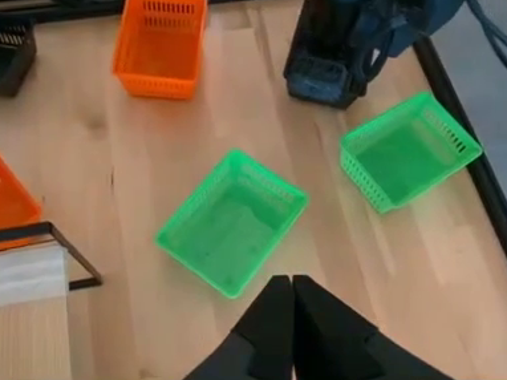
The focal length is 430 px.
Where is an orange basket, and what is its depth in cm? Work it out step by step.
Location: (162, 31)
Endpoints: (117, 40), (200, 49)
Apparent size = sqrt((200 - 117)^2 + (49 - 40)^2) = 83 px
Real size: about 12.4 cm
Depth = focal length * real size / apparent size = 430 * 12.4 / 83 = 64.2 cm
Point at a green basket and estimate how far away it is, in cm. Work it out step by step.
Location: (220, 234)
Endpoints: (193, 270), (269, 171)
Apparent size = sqrt((269 - 193)^2 + (270 - 171)^2) = 125 px
Real size: about 15.2 cm
Depth = focal length * real size / apparent size = 430 * 15.2 / 125 = 52.3 cm
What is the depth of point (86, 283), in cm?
50.6
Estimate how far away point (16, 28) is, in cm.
61.8
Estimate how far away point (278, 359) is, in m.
0.067
